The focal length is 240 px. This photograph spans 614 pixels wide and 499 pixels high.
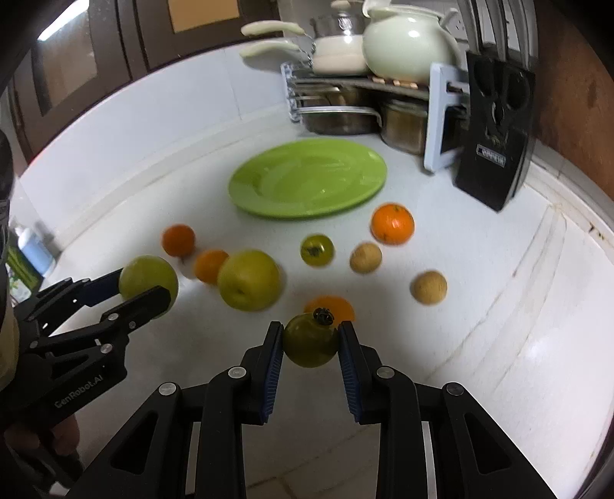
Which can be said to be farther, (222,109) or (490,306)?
(222,109)

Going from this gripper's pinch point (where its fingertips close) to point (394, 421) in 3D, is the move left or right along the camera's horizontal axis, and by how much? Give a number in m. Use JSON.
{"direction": "right", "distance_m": 0.022}

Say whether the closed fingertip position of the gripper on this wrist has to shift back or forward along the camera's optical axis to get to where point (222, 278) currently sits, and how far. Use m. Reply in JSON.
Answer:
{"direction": "forward", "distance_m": 0.041}

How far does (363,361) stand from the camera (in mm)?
85

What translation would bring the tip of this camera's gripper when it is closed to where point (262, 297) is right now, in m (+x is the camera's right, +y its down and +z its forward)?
(-0.036, -0.012, 0.041)

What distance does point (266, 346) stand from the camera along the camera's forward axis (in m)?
0.096

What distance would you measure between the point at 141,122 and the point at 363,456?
631 millimetres

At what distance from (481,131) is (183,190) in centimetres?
47.3

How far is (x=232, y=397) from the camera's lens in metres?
0.063

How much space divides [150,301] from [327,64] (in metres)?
0.471

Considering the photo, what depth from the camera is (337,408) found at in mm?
135

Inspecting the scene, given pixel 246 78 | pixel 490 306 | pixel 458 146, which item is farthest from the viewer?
pixel 246 78

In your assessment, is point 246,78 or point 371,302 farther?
point 246,78

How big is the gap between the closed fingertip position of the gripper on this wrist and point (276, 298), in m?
0.076

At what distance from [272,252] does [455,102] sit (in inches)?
12.33

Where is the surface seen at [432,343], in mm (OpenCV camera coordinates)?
(92, 60, 154)

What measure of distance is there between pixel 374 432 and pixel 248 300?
0.420 feet

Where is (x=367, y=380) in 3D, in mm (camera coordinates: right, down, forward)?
(20, 41, 74)

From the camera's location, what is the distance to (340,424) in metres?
0.127

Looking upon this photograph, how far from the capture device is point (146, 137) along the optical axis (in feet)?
1.232

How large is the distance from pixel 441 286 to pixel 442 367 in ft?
0.201

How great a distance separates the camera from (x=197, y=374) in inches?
6.27

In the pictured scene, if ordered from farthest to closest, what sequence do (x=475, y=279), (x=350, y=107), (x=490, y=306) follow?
1. (x=350, y=107)
2. (x=475, y=279)
3. (x=490, y=306)

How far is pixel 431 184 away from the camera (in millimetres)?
288

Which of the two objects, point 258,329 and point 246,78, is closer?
point 258,329

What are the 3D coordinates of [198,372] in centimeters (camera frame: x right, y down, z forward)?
(-9.0, 8.7, 16.0)

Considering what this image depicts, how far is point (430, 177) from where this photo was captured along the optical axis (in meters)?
0.300
